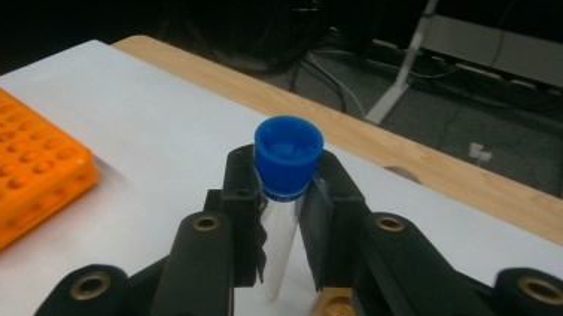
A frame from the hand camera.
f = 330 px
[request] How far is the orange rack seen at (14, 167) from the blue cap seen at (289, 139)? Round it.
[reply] roughly 31 centimetres
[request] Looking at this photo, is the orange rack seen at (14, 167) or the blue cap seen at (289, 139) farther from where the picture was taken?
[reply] the orange rack
